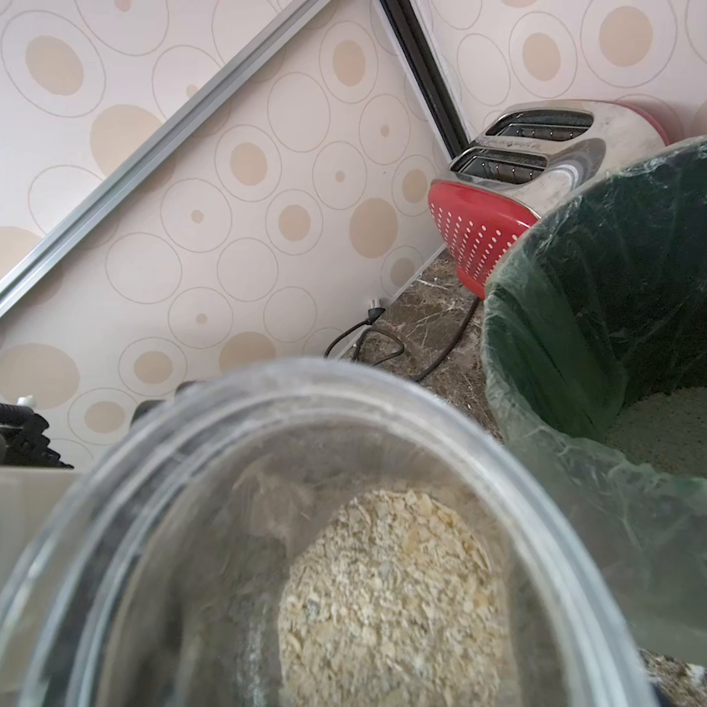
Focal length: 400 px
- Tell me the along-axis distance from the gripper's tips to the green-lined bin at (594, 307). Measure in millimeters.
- Approx. 221 mm.
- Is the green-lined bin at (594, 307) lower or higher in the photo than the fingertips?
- The green-lined bin at (594, 307) is higher in the photo.
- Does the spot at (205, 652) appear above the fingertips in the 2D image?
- No.
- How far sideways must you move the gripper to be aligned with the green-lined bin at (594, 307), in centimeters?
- Best guess: 17.3 cm right.
